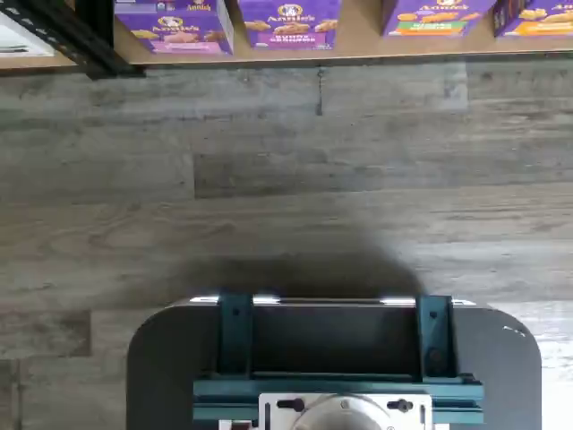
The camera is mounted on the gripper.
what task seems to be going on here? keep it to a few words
unclear, nothing's being handled yet
Need depth of the spot at pixel column 42, row 167 from the camera. Answer in a sentence.
Relative to the camera, the spot at pixel column 42, row 167 sits at a depth of 100.1 cm.
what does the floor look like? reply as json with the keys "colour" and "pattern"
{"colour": "greyish brown", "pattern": "wood planks"}
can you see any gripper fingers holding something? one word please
no
From the camera, how far is the teal-bracketed mount at column 331, row 387? Answer in a sentence.
The distance from the camera to the teal-bracketed mount at column 331, row 387 is 56.3 cm.
Along the viewing direction, how far away is the spot at pixel column 416, row 391? Answer in a sentence.
The z-distance from the camera to the spot at pixel column 416, row 391 is 57.0 cm.
Measure the spot at pixel column 278, row 99 to the teal-bracketed mount at column 331, row 387, straight line. Answer in a sentence.
The segment joining the spot at pixel column 278, row 99 and the teal-bracketed mount at column 331, row 387 has a length of 58.8 cm.
